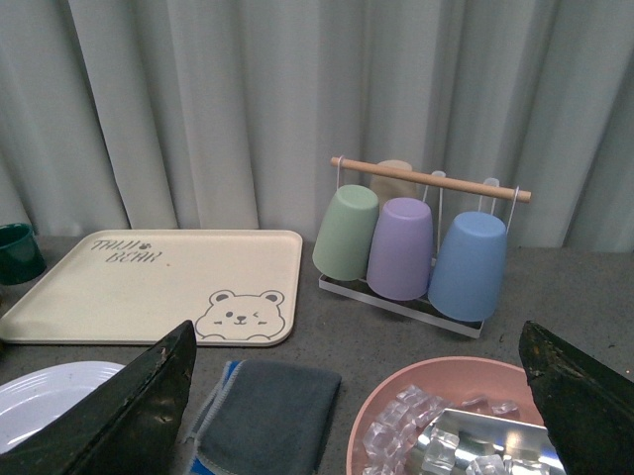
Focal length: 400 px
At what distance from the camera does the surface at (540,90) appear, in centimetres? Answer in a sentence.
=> The surface at (540,90) lies at roughly 59.2 cm from the camera.
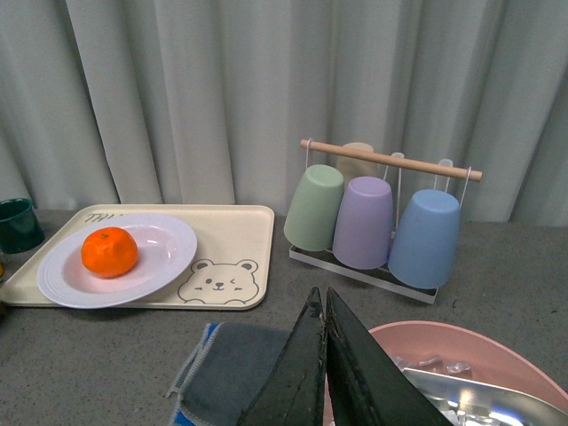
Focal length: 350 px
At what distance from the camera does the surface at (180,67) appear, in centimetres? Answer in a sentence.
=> The surface at (180,67) lies at roughly 53.6 cm from the camera.
